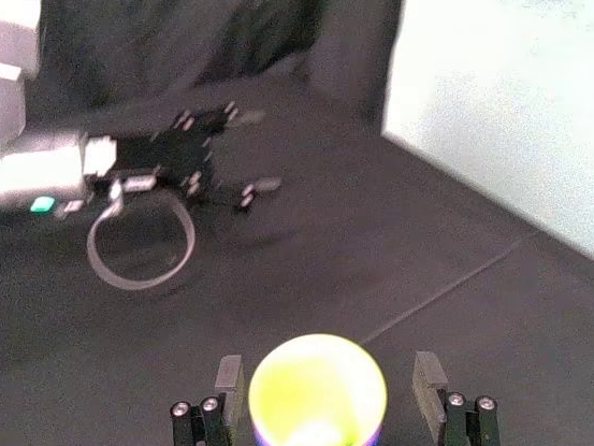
At what distance from the camera does the surface at (x=289, y=123) appear? Give it in cm.
Answer:
66.3 cm
Give me the depth of the surface at (x=335, y=270). Give it in cm.
Answer:
41.5 cm
Camera-to-surface at (x=335, y=286) range? Give it in cm.
Answer:
39.8 cm
Next: the surface at (x=578, y=26) or the surface at (x=512, y=257), which is closer to the camera?
Answer:
The surface at (x=512, y=257)
Tell me how far into the scene the surface at (x=387, y=126) sits, measured from the camera. Give it in cm.
Answer:
104.6 cm
depth of the surface at (x=447, y=130)
Give it in cm.
Answer:
88.3 cm
